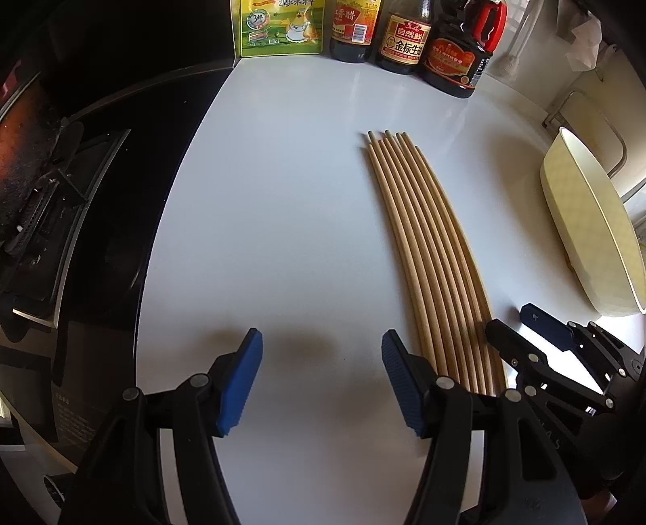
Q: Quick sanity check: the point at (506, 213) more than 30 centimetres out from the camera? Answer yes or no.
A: no
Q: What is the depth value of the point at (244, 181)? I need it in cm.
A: 17.1 centimetres
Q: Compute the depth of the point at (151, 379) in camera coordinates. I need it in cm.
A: 11.6 centimetres
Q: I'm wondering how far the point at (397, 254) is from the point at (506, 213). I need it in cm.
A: 14.4 centimetres
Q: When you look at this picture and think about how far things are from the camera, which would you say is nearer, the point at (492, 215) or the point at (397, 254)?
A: the point at (397, 254)
